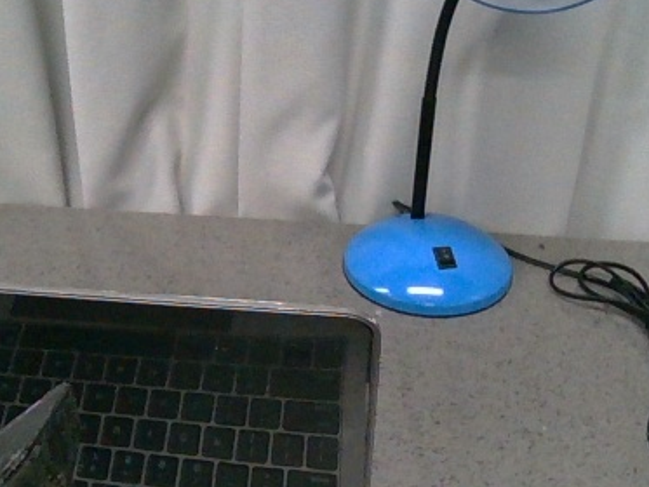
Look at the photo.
[request] Estimate the camera's range to point [234, 235]. Give it in centimetres. Answer in JSON.
[reply] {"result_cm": 65.4}
[request] I need the actual distance from point [261, 235] to the blue lamp seen at [432, 266], not the on-screen one. Give it in centimetres. Answer in JSON.
[reply] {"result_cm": 17.4}
[request] Camera-wise, the blue lamp seen at [432, 266] or point [282, 200], which is closer? Answer in JSON.
[reply] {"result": "blue lamp seen at [432, 266]"}
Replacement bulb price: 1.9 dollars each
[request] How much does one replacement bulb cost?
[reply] 1.9 dollars
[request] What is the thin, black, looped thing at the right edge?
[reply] A coiled cord
[request] Compute the depth of point [261, 235] in camera coordinates. Give it in centimetres. Answer in JSON.
[reply] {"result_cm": 65.5}
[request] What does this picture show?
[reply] A desk lamp with a blue base stands on a speckled grey surface in front of a pale curtain, with a dark, glossy panel showing keyboard keys at the lower left.
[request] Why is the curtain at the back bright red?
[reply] It isn't red; it's whitish.
